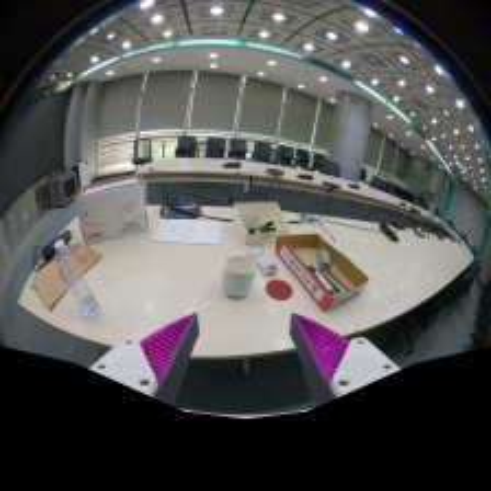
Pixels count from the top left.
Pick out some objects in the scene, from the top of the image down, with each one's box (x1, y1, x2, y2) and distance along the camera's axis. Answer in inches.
black office chair: [175, 136, 197, 158]; 171.0 in
black office chair: [206, 136, 226, 158]; 172.3 in
black office chair: [228, 138, 248, 160]; 194.3 in
black office chair: [132, 138, 153, 169]; 161.8 in
black office chair: [252, 142, 272, 162]; 193.6 in
black office chair: [276, 145, 294, 167]; 213.0 in
black office chair: [296, 149, 311, 169]; 227.2 in
black office chair: [318, 158, 340, 178]; 136.7 in
white cardboard box: [77, 175, 149, 246]; 23.9 in
black office chair: [370, 175, 386, 191]; 134.3 in
beige storage box: [232, 202, 289, 246]; 33.1 in
white paper sheet: [153, 219, 221, 243]; 32.6 in
white remote control: [248, 248, 278, 276]; 27.1 in
white mug: [221, 254, 254, 298]; 19.8 in
red round coaster: [265, 281, 294, 300]; 23.7 in

